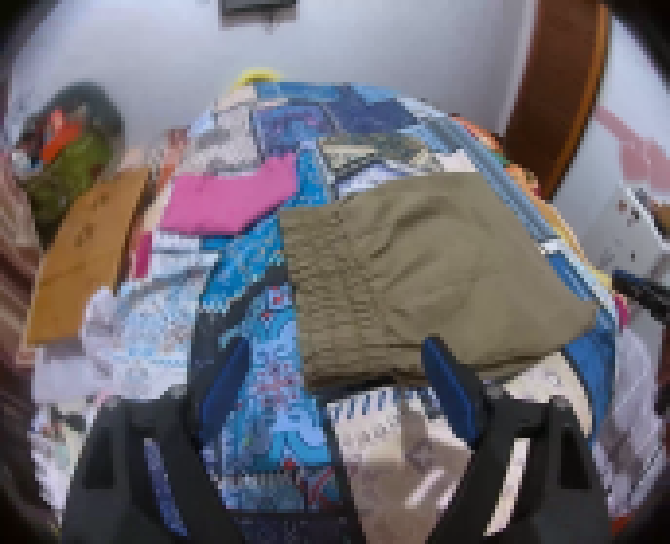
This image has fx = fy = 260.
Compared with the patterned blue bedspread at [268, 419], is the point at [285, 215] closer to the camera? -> no
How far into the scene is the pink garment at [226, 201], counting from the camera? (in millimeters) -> approx. 399 millimetres
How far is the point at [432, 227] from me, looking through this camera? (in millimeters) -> approx. 233 millimetres
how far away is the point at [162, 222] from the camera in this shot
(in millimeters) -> approx. 341 millimetres
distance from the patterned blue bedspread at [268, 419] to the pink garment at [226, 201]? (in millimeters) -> approx. 358 millimetres
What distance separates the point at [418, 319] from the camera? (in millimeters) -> approx. 168 millimetres
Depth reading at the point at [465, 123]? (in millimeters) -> approx. 554 millimetres
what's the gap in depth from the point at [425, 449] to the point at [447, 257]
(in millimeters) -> approx. 91 millimetres
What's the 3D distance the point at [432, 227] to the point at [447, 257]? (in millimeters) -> approx. 39 millimetres
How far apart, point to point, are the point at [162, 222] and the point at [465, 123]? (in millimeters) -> approx. 737 millimetres
